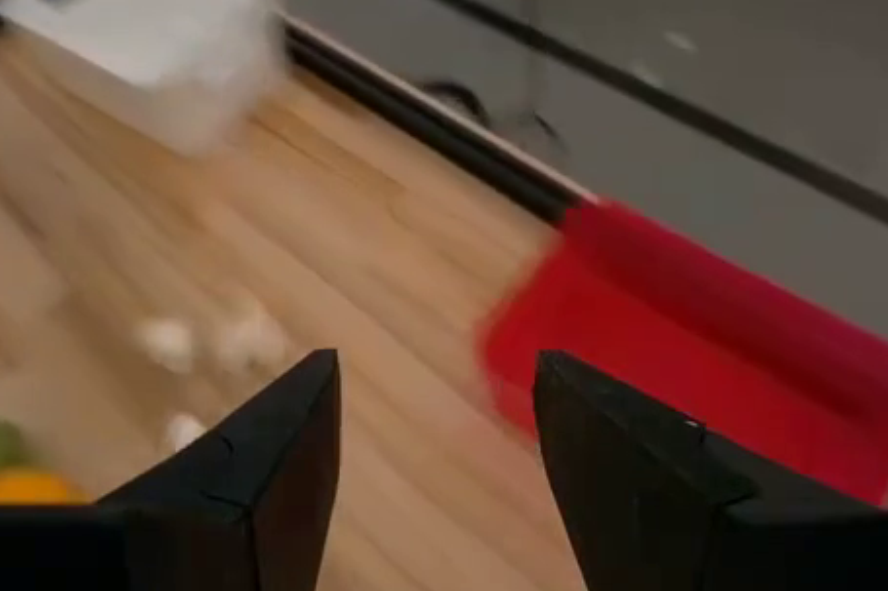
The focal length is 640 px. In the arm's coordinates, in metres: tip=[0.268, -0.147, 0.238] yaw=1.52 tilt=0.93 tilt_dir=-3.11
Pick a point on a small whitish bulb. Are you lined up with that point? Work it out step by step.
Small whitish bulb: at (168, 342)
Where the gripper would land if lowered straight down: (460, 567)
Gap right in the image ≈ -0.165 m
Gap up in the image ≈ 0.122 m
Image right, in the arm's axes = (cos(yaw), sin(yaw)) = (cos(1.52), sin(1.52)) = (0.051, 0.999)
Image up, in the arm's axes = (-sin(yaw), cos(yaw)) = (-0.999, 0.051)
Move = gap right × image right + gap up × image up = -0.165 × (0.051, 0.999) + 0.122 × (-0.999, 0.051) = (-0.130, -0.159) m
Goal = tip + move = (0.268, -0.147) + (-0.130, -0.159) = (0.138, -0.306) m
Length of the move = √((-0.130)² + (-0.159)²) = 0.205 m
Lined up (within 0.02 m)? 0.205 ≥ 0.02, so no
